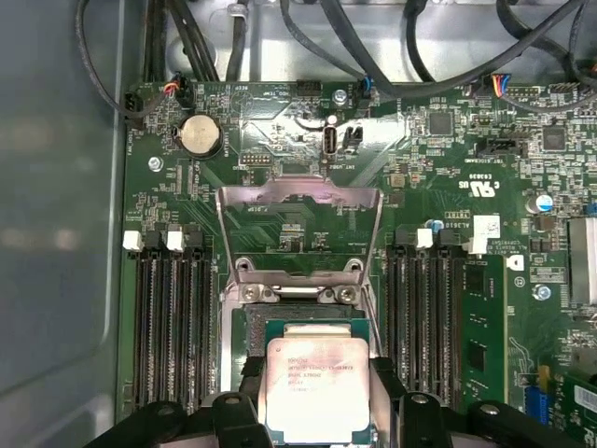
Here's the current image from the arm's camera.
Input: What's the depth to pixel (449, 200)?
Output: 7.3 in
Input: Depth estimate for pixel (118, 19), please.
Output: 7.3 in
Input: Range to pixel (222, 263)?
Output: 7.3 in
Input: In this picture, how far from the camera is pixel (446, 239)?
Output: 6.6 in
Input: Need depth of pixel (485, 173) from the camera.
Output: 7.4 in
